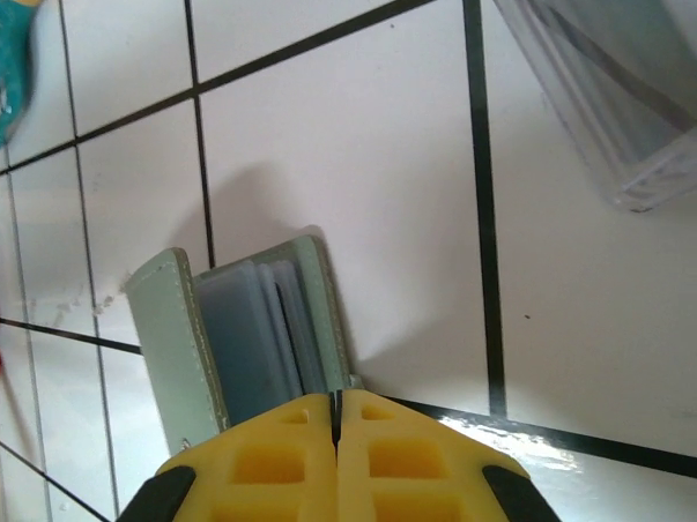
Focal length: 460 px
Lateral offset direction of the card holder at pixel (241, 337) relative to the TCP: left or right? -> left
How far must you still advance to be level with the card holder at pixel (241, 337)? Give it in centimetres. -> 3.7 centimetres
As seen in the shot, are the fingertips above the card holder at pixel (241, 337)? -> no
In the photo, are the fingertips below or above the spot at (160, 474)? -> above
